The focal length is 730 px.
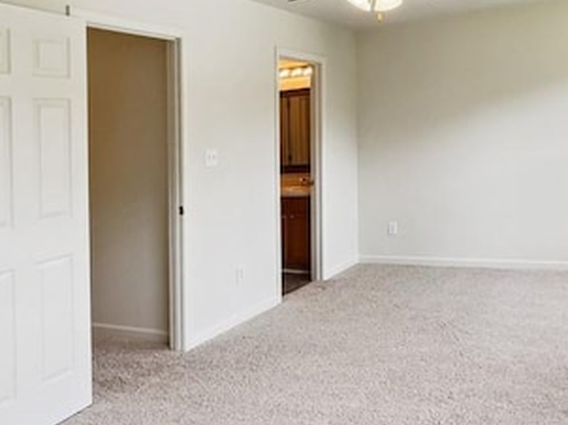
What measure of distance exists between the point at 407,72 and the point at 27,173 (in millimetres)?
4891

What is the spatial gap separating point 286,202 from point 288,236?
363 mm

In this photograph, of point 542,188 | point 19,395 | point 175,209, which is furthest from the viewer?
point 542,188

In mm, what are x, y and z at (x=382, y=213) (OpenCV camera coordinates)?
(1057, 16, 7733)

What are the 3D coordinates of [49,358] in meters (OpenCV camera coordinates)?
(-1.12, 0.71, 3.57)

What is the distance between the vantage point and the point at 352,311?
5.65 m

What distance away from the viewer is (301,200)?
767cm

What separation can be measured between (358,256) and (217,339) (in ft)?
10.2

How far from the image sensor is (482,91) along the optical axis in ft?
23.4

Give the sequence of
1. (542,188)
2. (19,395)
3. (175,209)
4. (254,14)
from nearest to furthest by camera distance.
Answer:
(19,395) → (175,209) → (254,14) → (542,188)

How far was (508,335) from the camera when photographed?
4736 millimetres

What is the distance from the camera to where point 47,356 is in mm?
3561

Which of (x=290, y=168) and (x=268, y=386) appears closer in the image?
(x=268, y=386)

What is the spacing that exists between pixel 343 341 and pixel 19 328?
2.14m

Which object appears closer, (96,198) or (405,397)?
(405,397)

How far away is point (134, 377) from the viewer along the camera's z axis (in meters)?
4.27

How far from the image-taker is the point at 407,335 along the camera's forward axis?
4.85 m

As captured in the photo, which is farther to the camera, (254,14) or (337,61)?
(337,61)

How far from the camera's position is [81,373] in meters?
3.77

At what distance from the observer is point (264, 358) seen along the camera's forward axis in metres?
4.51

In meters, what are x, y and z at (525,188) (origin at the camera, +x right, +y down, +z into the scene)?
(2.36, -0.23, 6.98)

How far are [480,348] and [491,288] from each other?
74.0 inches

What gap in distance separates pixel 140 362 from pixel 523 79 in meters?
4.52
